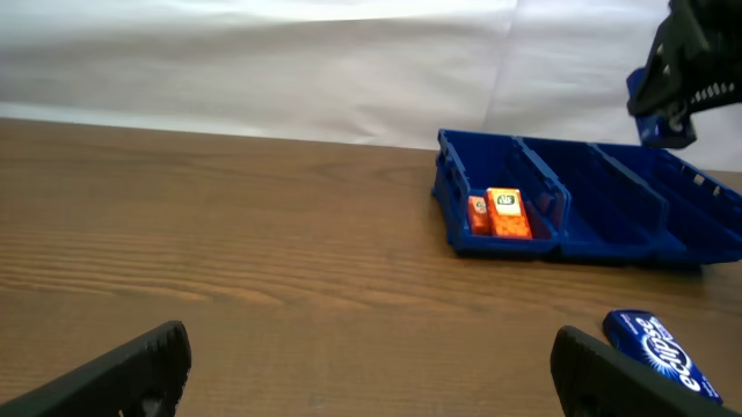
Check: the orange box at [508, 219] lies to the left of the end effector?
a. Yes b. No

b

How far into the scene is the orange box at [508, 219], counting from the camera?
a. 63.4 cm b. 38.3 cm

b

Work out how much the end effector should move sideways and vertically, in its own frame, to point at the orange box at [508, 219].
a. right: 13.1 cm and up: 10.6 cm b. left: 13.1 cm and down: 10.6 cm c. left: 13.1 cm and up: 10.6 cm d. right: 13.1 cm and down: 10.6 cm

d

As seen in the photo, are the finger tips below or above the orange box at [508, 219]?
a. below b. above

a

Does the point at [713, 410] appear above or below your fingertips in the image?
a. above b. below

b

